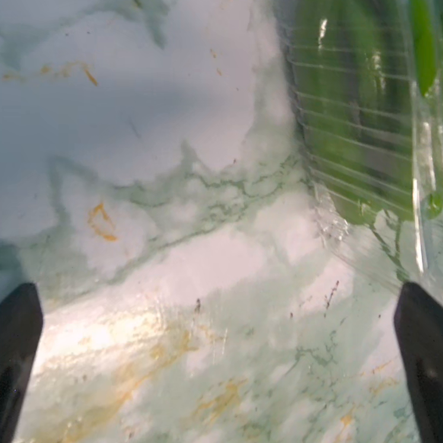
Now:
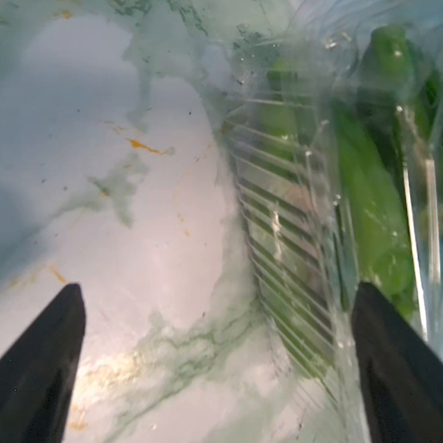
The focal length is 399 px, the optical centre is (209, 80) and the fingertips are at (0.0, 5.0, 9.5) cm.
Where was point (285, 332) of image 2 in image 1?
[329, 179]
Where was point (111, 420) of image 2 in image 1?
[141, 240]
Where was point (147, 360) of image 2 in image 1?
[177, 191]
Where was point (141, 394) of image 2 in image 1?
[171, 223]
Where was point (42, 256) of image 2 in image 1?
[74, 51]
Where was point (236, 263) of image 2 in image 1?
[270, 117]
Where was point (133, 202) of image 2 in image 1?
[165, 22]
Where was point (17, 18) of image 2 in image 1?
out of view
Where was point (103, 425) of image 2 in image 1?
[133, 243]
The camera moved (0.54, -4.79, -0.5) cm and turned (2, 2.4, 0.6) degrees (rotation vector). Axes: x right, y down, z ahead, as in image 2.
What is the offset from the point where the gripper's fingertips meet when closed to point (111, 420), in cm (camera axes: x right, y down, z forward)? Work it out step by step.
Match in image 1: (141, 240)
Lens distortion: small
Without the rotation = (141, 240) rotated by (-2, -2.4, -0.6) degrees = (124, 259)
Shift in y = 259 − 420 = -161 px
Pixels from centre = 259 − 80 = 179 px
Depth = (focal length × move down − pixels from centre × move ahead) ÷ shift = (399 × (-4.79) − 179 × (-0.5)) ÷ (-161) = (-1911.21 − (-89.5)) ÷ (-161) = -1821.71 ÷ (-161) = 11.3 cm
Right of the camera ≈ -2.8 cm
Down from the camera ≈ 9.1 cm
From the fingertips = (right, down, depth) − fingertips = (-2.8, 9.1, 11.3) − (0.0, 5.0, 9.5) = (-2.8, 4.1, 1.8) cm
Between the fingers? no
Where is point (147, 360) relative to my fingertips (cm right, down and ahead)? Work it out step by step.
Match in image 1: (177, 191)
Lens distortion: small
Without the rotation = (177, 191) rotated by (-2, -2.4, -0.6) degrees = (161, 207)
Shift in y = 207 − 360 = -153 px
Pixels from centre = 207 − 80 = 127 px
Depth = (focal length × move down − pixels from centre × move ahead) ÷ shift = (399 × (-4.79) − 127 × (-0.5)) ÷ (-153) = (-1911.21 − (-63.5)) ÷ (-153) = -1847.71 ÷ (-153) = 12.1 cm
Right of the camera ≈ -1.9 cm
Down from the camera ≈ 8.0 cm
From the fingertips = (right, down, depth) − fingertips = (-1.9, 8.0, 12.1) − (0.0, 5.0, 9.5) = (-1.9, 3.0, 2.6) cm
Between the fingers? no
